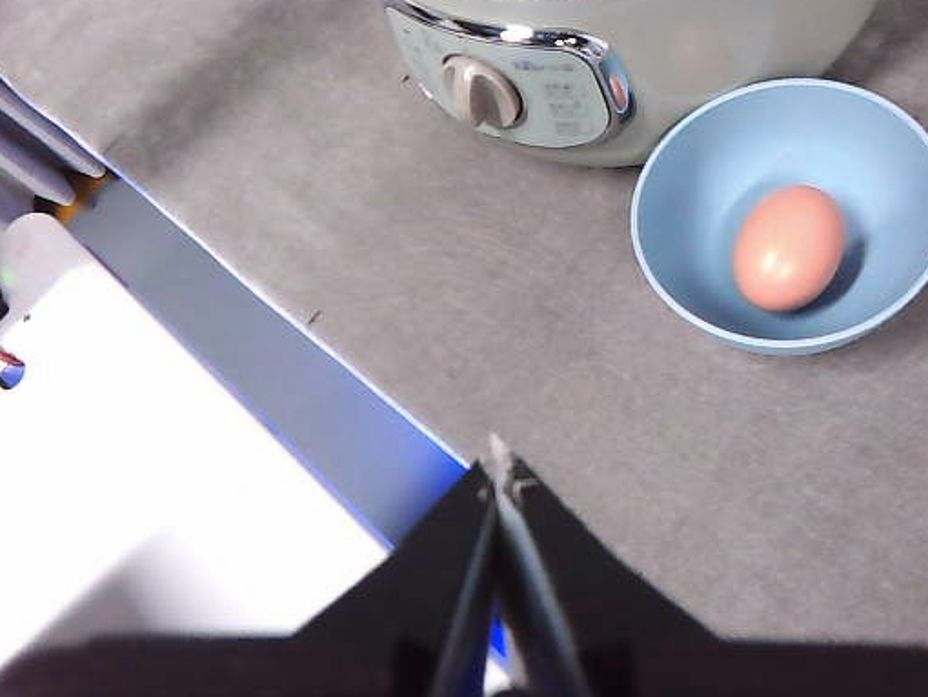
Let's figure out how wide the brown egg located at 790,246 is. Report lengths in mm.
Somewhere near 41 mm.

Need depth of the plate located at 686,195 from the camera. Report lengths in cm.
Close to 37.4 cm.

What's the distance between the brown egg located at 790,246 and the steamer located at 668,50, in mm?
Roughly 93 mm in a straight line.

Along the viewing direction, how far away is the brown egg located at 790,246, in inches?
Its depth is about 13.2 in.

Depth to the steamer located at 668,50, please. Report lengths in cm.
About 32.5 cm.

